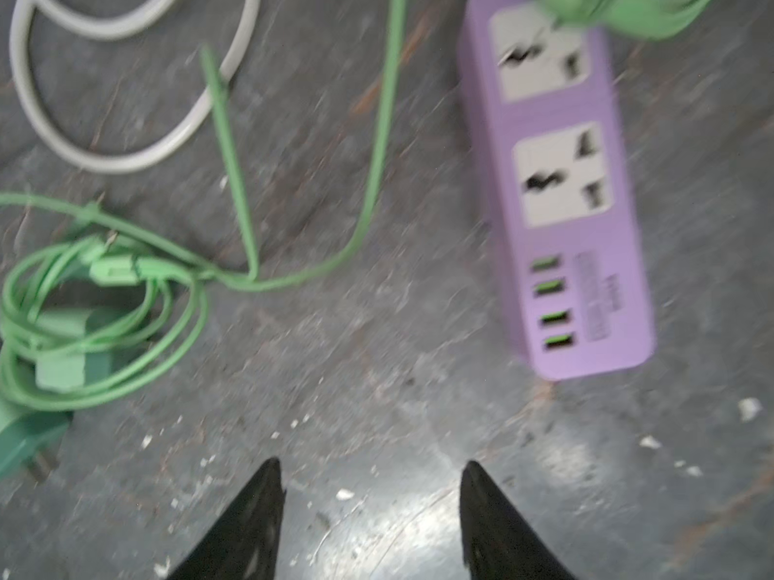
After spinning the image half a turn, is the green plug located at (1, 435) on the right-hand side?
yes

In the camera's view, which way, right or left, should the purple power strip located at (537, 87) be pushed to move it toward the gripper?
left

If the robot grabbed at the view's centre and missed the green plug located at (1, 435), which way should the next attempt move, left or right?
left

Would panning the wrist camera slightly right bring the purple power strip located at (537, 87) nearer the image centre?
yes

